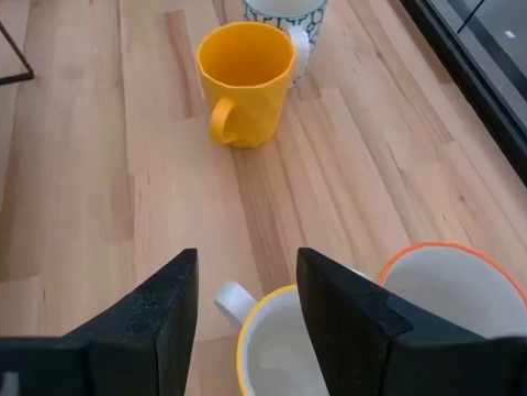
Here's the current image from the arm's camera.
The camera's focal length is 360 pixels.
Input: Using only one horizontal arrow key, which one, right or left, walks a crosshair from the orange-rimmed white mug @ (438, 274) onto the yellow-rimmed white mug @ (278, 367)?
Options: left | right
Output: left
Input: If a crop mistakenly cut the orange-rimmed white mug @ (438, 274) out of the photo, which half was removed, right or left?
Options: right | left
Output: right
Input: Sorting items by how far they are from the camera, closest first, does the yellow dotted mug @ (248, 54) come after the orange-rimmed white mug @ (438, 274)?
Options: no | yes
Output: yes
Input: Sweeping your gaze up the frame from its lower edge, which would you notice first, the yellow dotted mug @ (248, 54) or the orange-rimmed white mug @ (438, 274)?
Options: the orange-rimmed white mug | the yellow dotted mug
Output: the orange-rimmed white mug
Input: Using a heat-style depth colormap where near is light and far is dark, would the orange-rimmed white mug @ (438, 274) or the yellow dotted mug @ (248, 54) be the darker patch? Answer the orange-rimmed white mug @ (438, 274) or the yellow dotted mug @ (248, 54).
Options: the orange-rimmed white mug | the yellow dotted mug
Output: the yellow dotted mug
